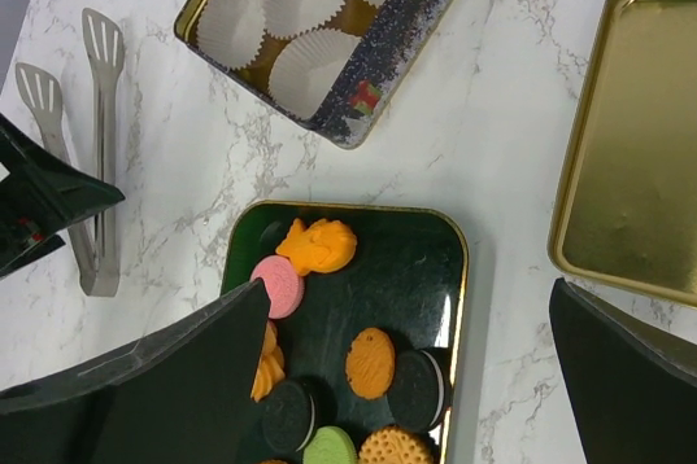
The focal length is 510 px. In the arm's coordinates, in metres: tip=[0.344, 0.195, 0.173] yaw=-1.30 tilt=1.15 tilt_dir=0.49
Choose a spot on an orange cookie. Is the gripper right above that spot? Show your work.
Orange cookie: pixel (370, 359)
Going straight down, the gripper lands at: (527, 319)
Offset right in the picture ~ -0.091 m
Offset up in the picture ~ -0.022 m
Picture right, in the arm's axes = (cos(yaw), sin(yaw)) = (cos(-1.30), sin(-1.30)) = (0.267, -0.964)
Picture up, in the arm's axes = (-sin(yaw), cos(yaw)) = (0.964, 0.267)
Move = offset right * picture right + offset up * picture up = -0.091 * (0.267, -0.964) + (-0.022) * (0.964, 0.267) = (-0.046, 0.082) m
Target = tip + move = (0.344, 0.195) + (-0.046, 0.082) = (0.298, 0.277) m
Distance to move = sqrt((-0.046)**2 + 0.082**2) = 0.094 m
Lined up (within 0.02 m)? 0.094 >= 0.02, so no
